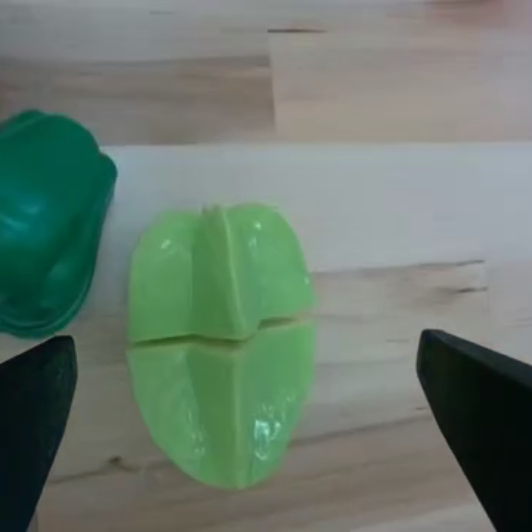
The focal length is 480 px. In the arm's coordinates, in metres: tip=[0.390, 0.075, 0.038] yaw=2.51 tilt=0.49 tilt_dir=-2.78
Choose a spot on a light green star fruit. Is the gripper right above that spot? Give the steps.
Light green star fruit: at (223, 343)
Going straight down, the gripper lands at: (236, 351)
Gap right in the image: about -0.003 m
Gap up in the image: about 0.002 m
Image right, in the arm's axes = (cos(yaw), sin(yaw)) = (cos(2.51), sin(2.51)) = (-0.807, 0.590)
Image up, in the arm's axes = (-sin(yaw), cos(yaw)) = (-0.590, -0.807)
Move = gap right * image right + gap up * image up = -0.003 * (-0.807, 0.590) + 0.002 * (-0.590, -0.807) = (0.001, -0.003) m
New position = tip + move = (0.390, 0.075) + (0.001, -0.003) = (0.391, 0.072) m
Length of the move = sqrt(0.001^2 + (-0.003)^2) = 0.003 m
Lined up (within 0.02 m)? 0.003 < 0.02, so yes
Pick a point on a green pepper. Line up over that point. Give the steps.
Green pepper: at (2, 222)
Going straight down, the gripper lands at: (236, 351)
Gap right in the image: about -0.052 m
Gap up in the image: about 0.029 m
Image right, in the arm's axes = (cos(yaw), sin(yaw)) = (cos(2.51), sin(2.51)) = (-0.807, 0.590)
Image up, in the arm's axes = (-sin(yaw), cos(yaw)) = (-0.590, -0.807)
Move = gap right * image right + gap up * image up = -0.052 * (-0.807, 0.590) + 0.029 * (-0.590, -0.807) = (0.025, -0.054) m
New position = tip + move = (0.390, 0.075) + (0.025, -0.054) = (0.415, 0.021) m
Length of the move = sqrt(0.025^2 + (-0.054)^2) = 0.060 m
Lined up before moving (within 0.02 m)? 0.060 >= 0.02, so no
